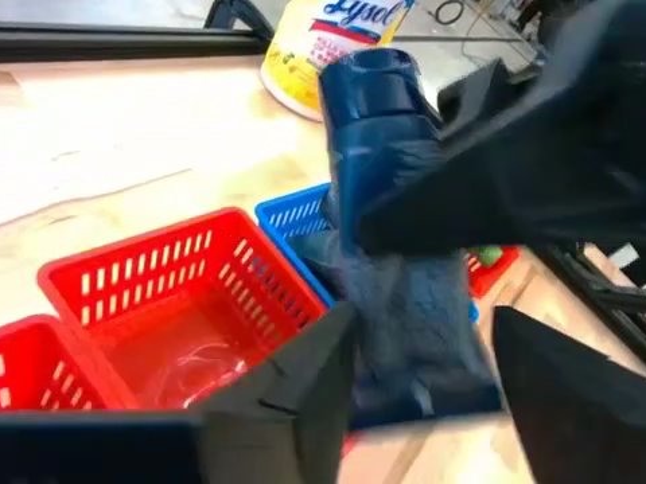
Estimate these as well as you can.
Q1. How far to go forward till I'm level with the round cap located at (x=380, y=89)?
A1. 3.1 cm

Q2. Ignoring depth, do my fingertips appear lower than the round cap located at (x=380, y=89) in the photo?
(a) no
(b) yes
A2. (b) yes

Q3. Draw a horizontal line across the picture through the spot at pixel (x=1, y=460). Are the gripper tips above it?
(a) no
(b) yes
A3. (b) yes

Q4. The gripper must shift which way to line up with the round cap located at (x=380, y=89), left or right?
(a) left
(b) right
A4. (a) left

